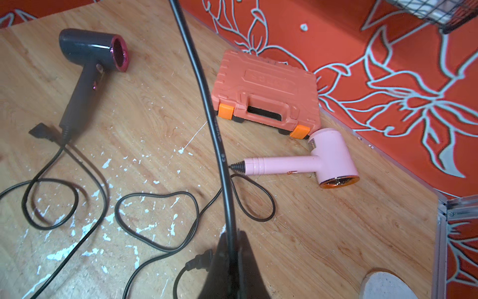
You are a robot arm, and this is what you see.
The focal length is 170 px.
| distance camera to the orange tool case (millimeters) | 410 |
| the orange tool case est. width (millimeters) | 259 |
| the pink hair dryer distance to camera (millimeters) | 346 |
